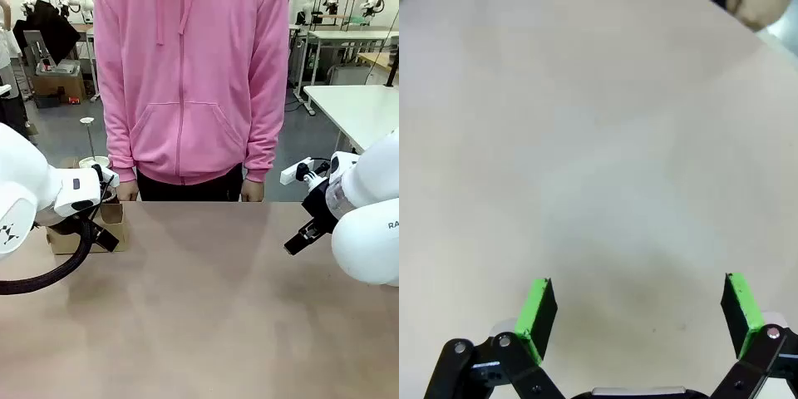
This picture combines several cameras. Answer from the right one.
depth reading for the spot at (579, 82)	263mm
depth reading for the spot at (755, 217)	256mm
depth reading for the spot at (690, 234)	252mm
